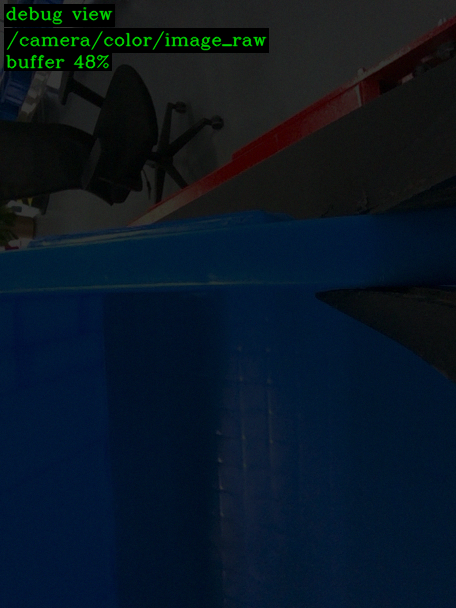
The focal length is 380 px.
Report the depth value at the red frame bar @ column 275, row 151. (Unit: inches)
20.8 inches.
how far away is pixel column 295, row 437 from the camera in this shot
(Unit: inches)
10.1 inches.
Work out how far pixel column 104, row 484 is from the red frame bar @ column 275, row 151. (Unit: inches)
17.6 inches.
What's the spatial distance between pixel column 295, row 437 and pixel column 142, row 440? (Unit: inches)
5.1 inches.
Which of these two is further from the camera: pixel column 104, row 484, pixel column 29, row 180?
Pixel column 29, row 180.
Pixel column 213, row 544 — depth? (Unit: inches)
11.6 inches.
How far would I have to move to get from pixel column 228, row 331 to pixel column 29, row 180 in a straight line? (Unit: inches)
68.5 inches.
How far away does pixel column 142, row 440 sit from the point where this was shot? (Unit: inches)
12.1 inches.
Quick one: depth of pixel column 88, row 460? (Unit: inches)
11.7 inches.
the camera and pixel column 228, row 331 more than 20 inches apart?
No.
